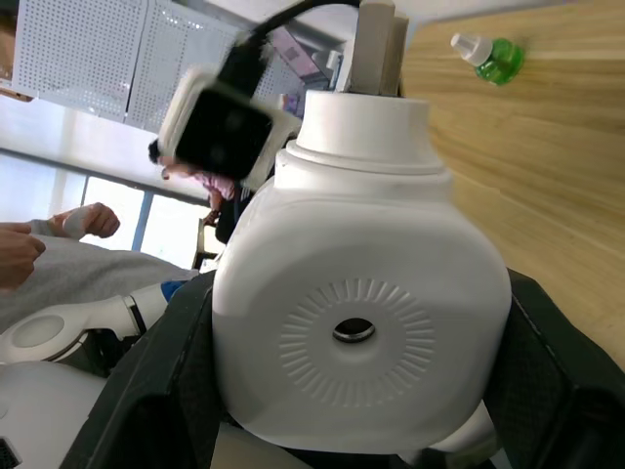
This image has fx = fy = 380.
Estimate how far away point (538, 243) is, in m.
0.344
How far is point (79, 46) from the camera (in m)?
1.102
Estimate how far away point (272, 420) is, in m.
0.080
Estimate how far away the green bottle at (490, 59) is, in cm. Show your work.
Real size ≈ 6.6 cm
Edges: (463, 57), (522, 63)
Size in pixels = √((522 - 463)² + (63 - 57)²) = 59 px
Depth = focal length × real size / size in pixels = 380 × 6.6 / 59 = 42.5 cm
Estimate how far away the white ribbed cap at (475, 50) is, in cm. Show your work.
Real size ≈ 3.9 cm
Edges: (454, 48), (490, 52)
Size in pixels = √((490 - 454)² + (52 - 48)²) = 36 px
Depth = focal length × real size / size in pixels = 380 × 3.9 / 36 = 41.2 cm
